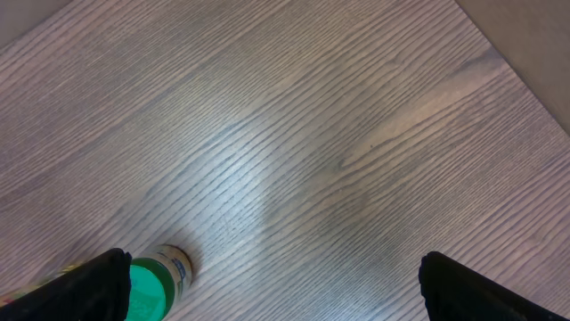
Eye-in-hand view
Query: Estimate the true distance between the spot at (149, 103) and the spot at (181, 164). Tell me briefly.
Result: ~3.4 inches
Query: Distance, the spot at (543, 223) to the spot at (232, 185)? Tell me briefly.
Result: Around 15.5 inches.
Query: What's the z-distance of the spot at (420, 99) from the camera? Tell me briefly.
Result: Roughly 14.5 inches from the viewpoint.
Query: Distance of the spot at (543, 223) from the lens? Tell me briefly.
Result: Somewhere near 14.2 inches.
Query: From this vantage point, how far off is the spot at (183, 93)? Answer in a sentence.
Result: The camera is 14.3 inches from the spot at (183, 93).
